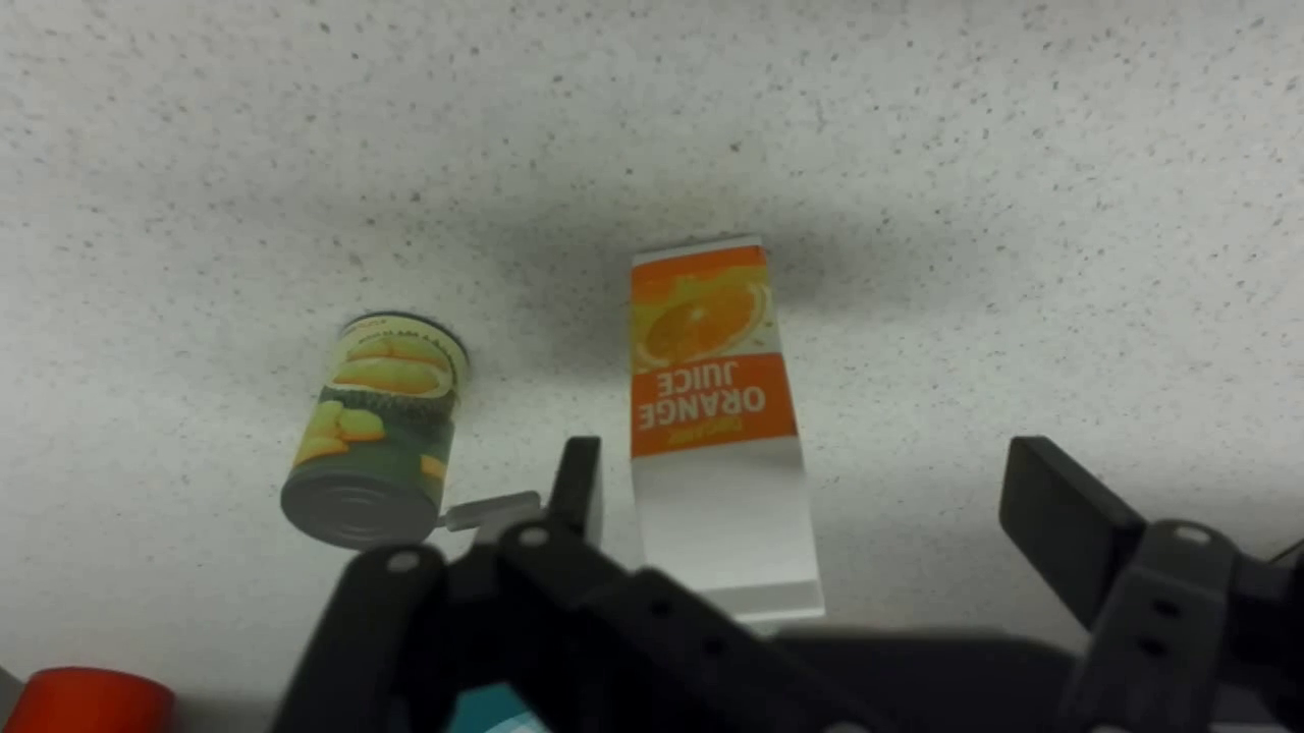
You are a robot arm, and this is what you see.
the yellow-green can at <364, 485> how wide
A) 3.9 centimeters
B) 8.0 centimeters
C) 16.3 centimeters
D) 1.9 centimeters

A

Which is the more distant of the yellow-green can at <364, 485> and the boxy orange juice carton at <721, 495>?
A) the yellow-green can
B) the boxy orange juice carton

A

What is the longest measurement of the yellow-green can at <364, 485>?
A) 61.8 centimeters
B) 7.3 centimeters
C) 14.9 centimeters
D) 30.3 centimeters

B

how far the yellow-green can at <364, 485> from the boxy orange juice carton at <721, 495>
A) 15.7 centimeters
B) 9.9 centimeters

B

